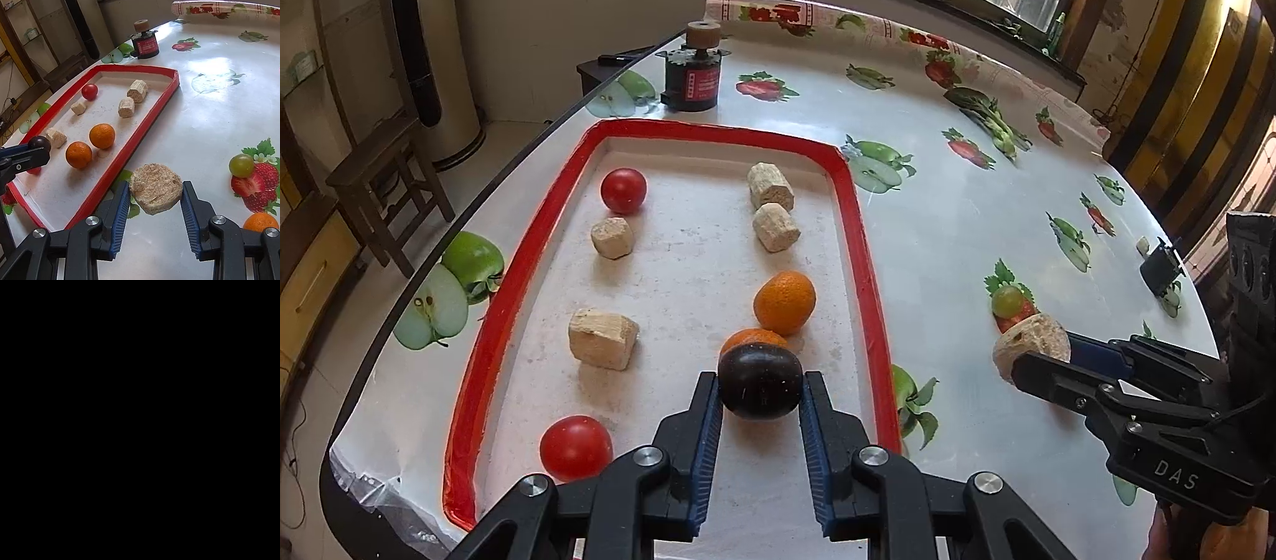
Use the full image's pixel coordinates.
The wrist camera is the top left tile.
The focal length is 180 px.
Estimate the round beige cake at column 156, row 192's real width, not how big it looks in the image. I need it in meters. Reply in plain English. The width of the round beige cake at column 156, row 192 is 0.032 m.
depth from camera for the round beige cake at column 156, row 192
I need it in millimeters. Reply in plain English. Looking through the camera, the round beige cake at column 156, row 192 is about 109 mm away.
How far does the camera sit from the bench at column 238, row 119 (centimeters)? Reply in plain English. The bench at column 238, row 119 has a depth from the camera of 23.0 cm.
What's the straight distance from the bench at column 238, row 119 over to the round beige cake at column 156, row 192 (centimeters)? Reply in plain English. The real-world distance between the bench at column 238, row 119 and the round beige cake at column 156, row 192 is approximately 17.7 cm.
